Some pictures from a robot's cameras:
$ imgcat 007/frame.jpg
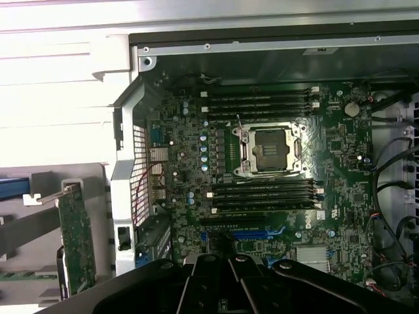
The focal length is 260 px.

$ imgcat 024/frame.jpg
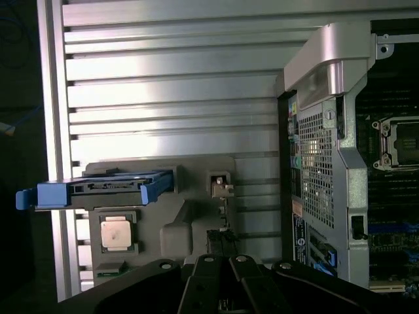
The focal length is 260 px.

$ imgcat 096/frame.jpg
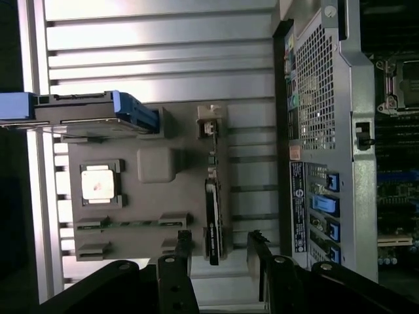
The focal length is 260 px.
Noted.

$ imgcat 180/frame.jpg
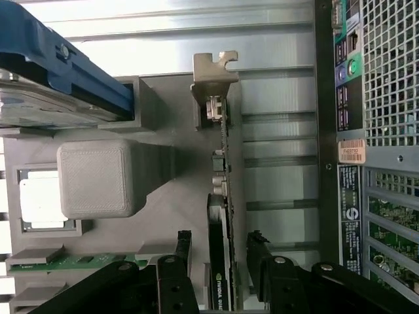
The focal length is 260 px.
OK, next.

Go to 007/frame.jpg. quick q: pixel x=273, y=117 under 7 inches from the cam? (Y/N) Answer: N.
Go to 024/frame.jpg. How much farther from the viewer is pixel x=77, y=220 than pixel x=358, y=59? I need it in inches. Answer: 7.2 inches.
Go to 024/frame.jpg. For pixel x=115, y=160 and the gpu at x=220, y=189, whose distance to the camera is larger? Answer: Pixel x=115, y=160.
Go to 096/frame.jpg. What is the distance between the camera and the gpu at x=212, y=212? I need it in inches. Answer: 10.8 inches.
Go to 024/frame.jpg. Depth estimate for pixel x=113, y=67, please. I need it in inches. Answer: 15.1 inches.
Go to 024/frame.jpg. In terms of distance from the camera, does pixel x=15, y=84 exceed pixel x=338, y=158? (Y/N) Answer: Y.
